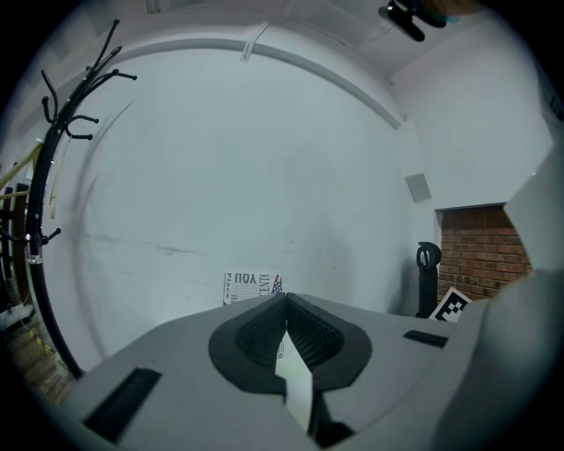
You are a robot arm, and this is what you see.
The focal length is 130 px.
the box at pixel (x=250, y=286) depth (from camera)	360 mm
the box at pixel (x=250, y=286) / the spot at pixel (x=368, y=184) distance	716 mm
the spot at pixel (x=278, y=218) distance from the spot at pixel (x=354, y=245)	375 mm
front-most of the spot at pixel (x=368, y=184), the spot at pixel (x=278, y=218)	the spot at pixel (x=278, y=218)
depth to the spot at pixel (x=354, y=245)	557 mm
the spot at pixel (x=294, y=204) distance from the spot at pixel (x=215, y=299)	412 mm
